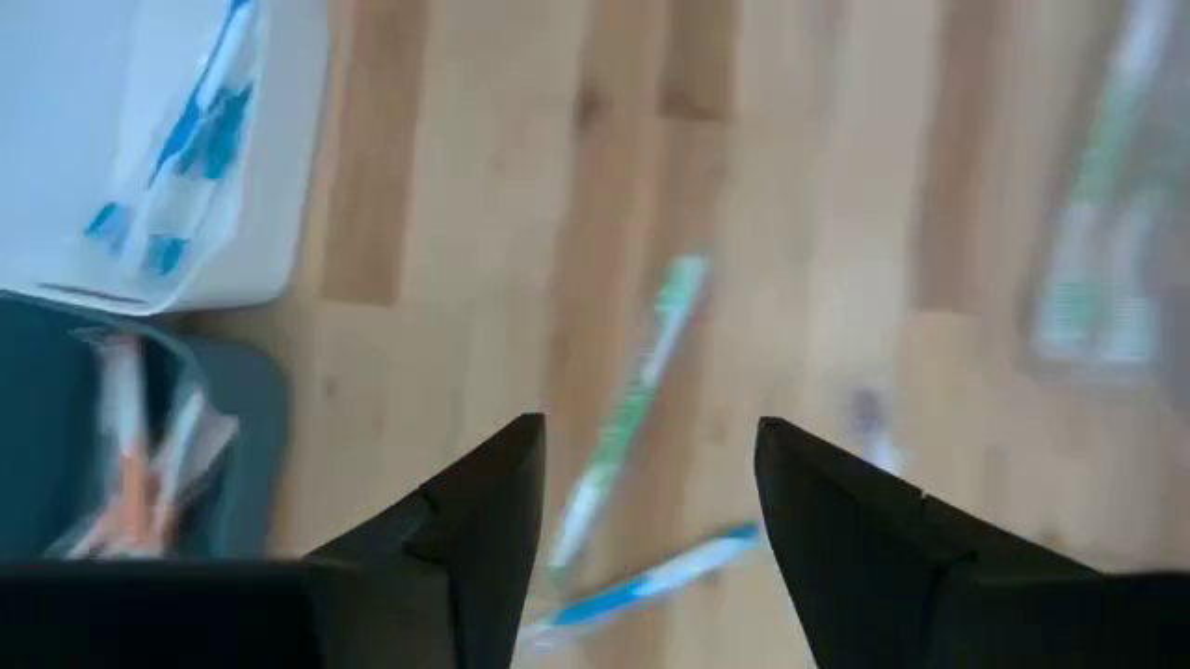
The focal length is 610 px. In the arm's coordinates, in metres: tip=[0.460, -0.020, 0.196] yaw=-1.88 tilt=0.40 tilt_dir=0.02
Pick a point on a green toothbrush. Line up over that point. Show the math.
Green toothbrush: pixel (633, 402)
Spot straight below the gripper: (668, 383)
Error right in the image ≈ -0.018 m
Error up in the image ≈ -0.010 m
Image right, in the arm's axes = (cos(yaw), sin(yaw)) = (cos(-1.88), sin(-1.88)) = (-0.304, -0.953)
Image up, in the arm's axes = (-sin(yaw), cos(yaw)) = (0.953, -0.304)
Move = error right × image right + error up × image up = -0.018 × (-0.304, -0.953) + (-0.010) × (0.953, -0.304) = (-0.004, 0.020) m
Goal = tip + move = (0.460, -0.020) + (-0.004, 0.020) = (0.456, 0.000) m
Distance to move = √((-0.004)² + 0.020²) = 0.02040 m
Lined up to begin with (within 0.02 m)? 0.02040 ≥ 0.02, so no
